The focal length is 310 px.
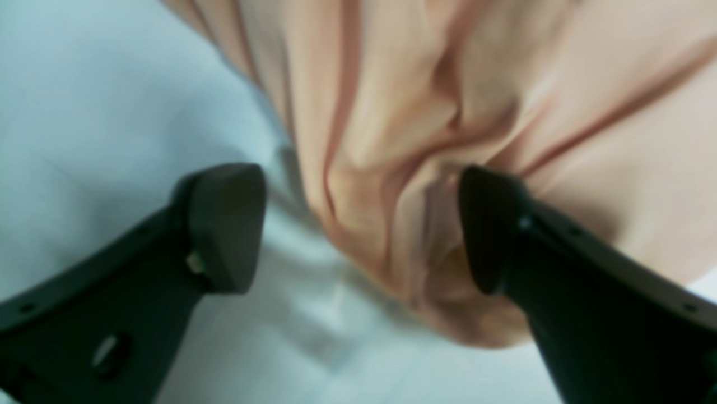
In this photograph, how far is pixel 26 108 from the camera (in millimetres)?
138

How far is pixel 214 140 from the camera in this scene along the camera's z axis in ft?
0.475

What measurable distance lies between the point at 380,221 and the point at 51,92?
16.0 centimetres

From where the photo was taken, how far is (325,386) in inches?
6.32

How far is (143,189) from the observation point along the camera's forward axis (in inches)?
5.79

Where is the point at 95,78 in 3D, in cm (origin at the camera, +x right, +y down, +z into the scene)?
(-11.9, -5.6, 13.7)

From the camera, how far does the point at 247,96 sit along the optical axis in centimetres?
14.2

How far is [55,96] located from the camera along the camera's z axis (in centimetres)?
13.8

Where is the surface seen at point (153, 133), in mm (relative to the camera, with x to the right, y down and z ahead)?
(-96, -32, 143)

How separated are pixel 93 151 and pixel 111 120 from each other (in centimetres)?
1.7

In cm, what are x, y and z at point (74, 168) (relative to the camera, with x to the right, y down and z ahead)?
(-13.5, -1.6, 14.4)

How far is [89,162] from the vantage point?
144 mm

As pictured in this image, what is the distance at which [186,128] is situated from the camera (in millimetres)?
144

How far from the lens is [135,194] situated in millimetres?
147
